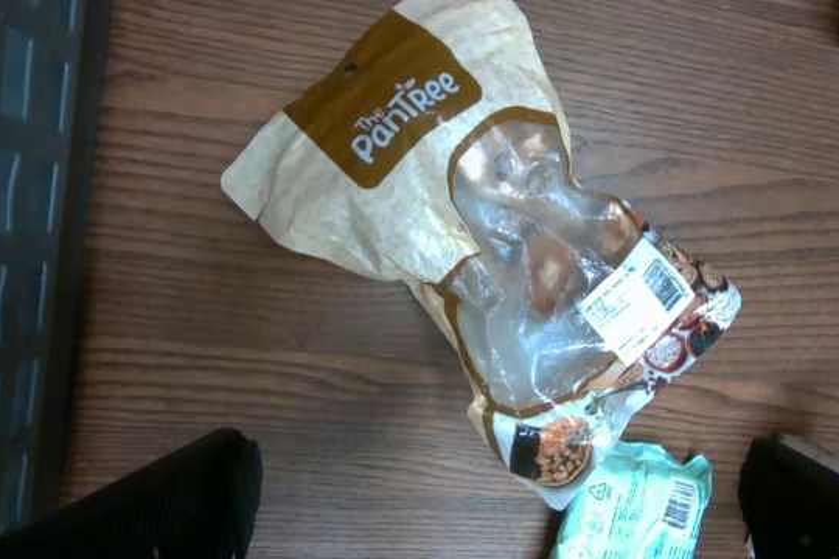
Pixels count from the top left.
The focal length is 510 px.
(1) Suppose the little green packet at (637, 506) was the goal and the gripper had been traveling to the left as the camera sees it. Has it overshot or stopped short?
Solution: overshot
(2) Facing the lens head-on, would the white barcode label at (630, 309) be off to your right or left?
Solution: left
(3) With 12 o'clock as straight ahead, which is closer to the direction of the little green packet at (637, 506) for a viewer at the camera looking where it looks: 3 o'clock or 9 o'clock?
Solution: 3 o'clock
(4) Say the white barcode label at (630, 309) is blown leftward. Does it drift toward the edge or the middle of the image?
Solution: the middle
